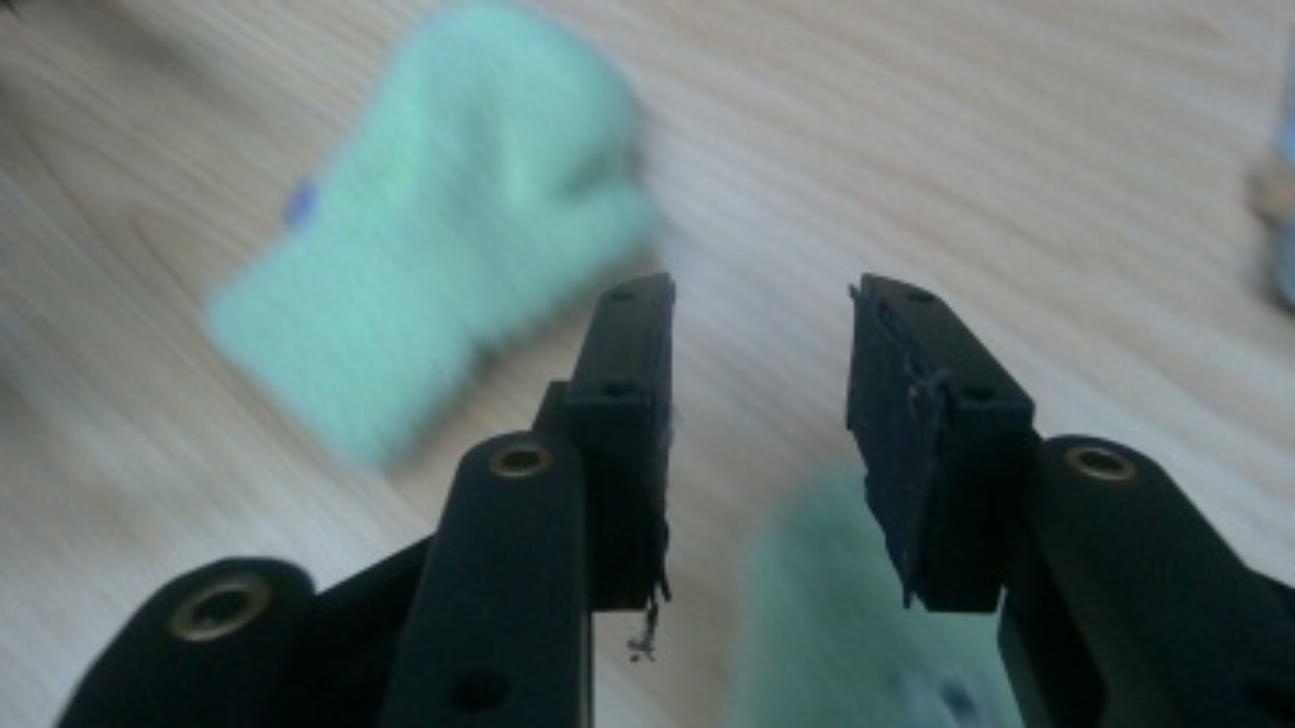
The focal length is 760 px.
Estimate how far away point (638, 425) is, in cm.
7.5
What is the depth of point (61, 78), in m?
0.213
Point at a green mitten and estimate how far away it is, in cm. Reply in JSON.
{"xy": [481, 211], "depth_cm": 17.1}
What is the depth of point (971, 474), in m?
0.074
